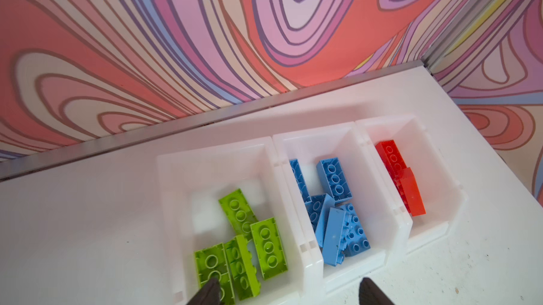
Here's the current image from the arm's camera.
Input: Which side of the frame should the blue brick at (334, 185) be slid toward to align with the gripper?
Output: left
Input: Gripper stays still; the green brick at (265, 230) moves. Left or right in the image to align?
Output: right
